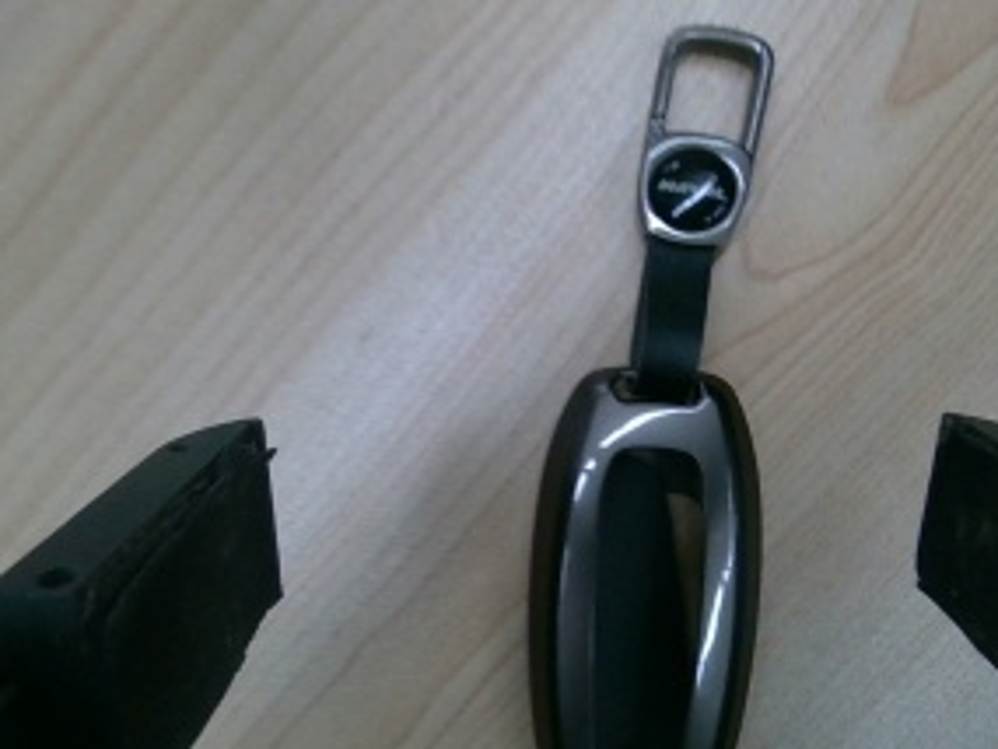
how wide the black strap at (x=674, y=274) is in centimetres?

1.2

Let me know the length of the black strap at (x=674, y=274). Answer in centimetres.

2.8

